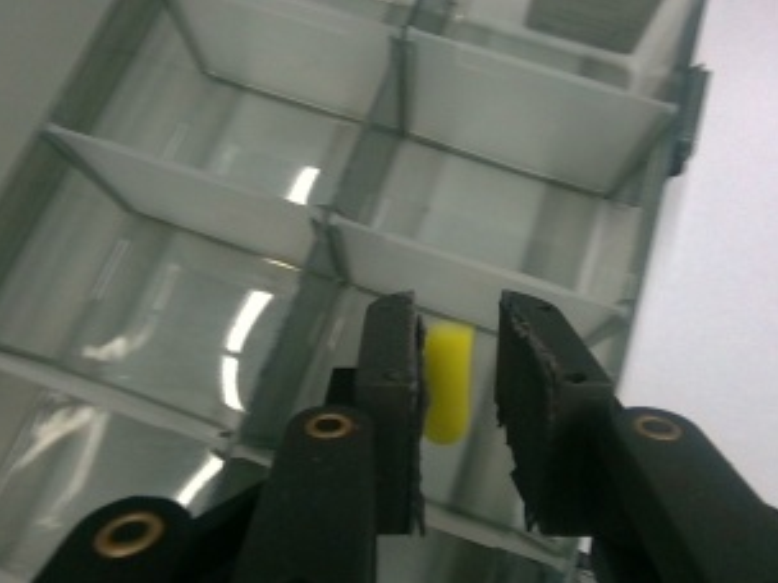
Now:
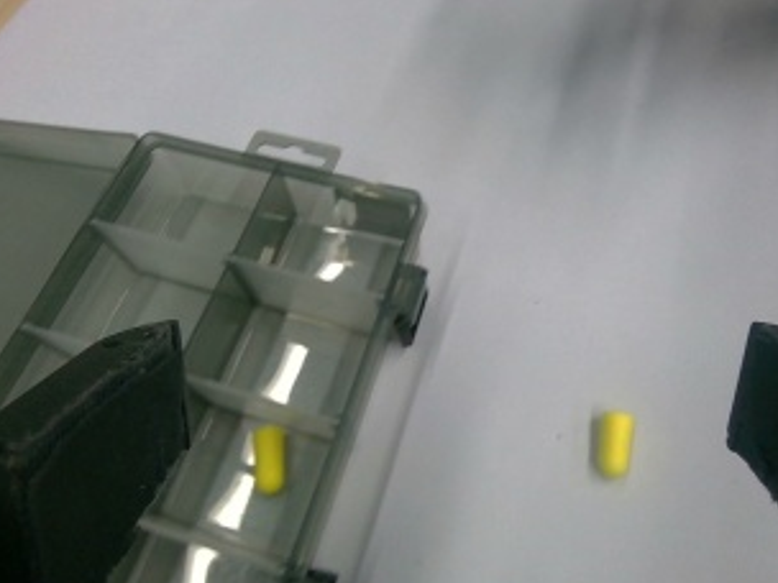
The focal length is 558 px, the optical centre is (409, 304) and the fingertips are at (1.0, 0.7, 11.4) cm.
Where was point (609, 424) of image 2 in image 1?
out of view
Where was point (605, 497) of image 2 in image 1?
out of view
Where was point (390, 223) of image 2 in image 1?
[618, 18]
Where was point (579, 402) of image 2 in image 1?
out of view
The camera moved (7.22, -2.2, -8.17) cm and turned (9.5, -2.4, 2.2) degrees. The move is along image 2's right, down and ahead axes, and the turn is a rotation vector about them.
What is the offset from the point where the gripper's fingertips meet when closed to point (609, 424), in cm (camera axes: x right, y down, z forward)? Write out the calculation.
In image 1: out of view, so can't triangulate
Depth by eye: about 21.7 cm
Right of the camera = (x - centre x) * depth / focal length = (609 - 409) * 21.7 / 558 = 7.8 cm
Down from the camera = (y - centre y) * depth / focal length = (424 - 304) * 21.7 / 558 = 4.7 cm
Offset = (right, down, depth) - fingertips = (7.8, 4.7, 21.7) - (1.0, 0.7, 11.4) = (6.8, 4.0, 10.3) cm
Between the fingers? no
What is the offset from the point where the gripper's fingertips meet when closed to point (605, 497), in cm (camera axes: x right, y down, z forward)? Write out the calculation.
In image 1: out of view, so can't triangulate
Depth by eye: about 21.6 cm
Right of the camera = (x - centre x) * depth / focal length = (605 - 409) * 21.6 / 558 = 7.6 cm
Down from the camera = (y - centre y) * depth / focal length = (497 - 304) * 21.6 / 558 = 7.5 cm
Offset = (right, down, depth) - fingertips = (7.6, 7.5, 21.6) - (1.0, 0.7, 11.4) = (6.6, 6.8, 10.2) cm
Between the fingers? no
